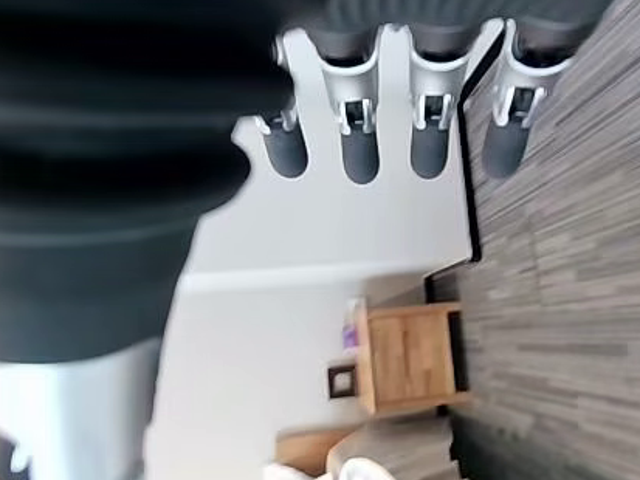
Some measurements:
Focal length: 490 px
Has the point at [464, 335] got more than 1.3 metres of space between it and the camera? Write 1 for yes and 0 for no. 1
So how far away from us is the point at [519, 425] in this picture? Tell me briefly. I'd estimate 1.47 metres.
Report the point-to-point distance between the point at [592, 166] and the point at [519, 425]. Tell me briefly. Close to 0.84 metres.
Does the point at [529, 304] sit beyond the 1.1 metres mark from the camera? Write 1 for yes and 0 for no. 1
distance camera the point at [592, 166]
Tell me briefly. Depth: 1.10 metres.
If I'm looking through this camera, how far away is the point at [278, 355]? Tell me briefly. 2.07 metres.
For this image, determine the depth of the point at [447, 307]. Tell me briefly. About 1.88 metres from the camera.
